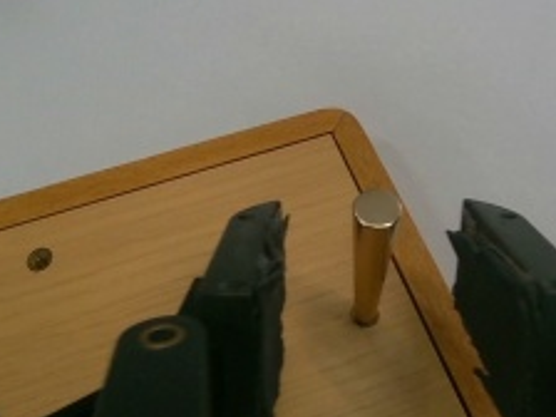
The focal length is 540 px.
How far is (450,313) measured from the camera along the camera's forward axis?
122 mm

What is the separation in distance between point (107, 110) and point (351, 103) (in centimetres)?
8.1

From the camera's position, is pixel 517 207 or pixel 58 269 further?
pixel 517 207

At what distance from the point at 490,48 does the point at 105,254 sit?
144mm

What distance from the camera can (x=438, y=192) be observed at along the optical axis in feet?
0.512

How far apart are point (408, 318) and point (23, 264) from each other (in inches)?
3.56

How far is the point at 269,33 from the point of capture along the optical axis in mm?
197

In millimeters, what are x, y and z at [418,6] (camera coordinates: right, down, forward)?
(53, -76, 199)

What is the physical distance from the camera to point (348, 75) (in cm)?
18.2

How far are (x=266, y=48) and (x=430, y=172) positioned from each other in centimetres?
7.6

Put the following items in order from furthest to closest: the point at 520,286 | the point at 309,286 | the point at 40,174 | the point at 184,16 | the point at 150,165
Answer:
the point at 184,16 > the point at 40,174 > the point at 150,165 > the point at 309,286 > the point at 520,286

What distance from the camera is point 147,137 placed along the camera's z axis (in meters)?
0.179

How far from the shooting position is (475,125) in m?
0.168

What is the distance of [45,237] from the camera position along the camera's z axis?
13.4 centimetres

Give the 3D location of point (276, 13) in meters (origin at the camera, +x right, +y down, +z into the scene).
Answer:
(0.000, -0.072, 0.202)

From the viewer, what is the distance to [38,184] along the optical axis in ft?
0.565

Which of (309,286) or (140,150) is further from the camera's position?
(140,150)
